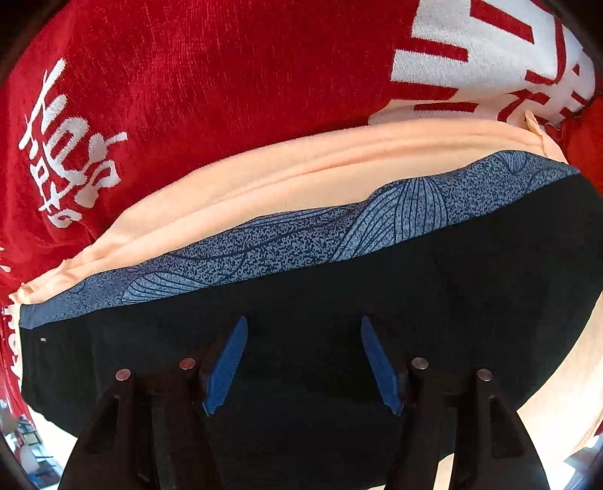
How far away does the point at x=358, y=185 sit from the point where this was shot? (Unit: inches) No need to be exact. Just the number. 6
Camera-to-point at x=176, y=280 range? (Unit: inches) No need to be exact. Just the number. 6
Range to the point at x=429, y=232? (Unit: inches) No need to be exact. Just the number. 6
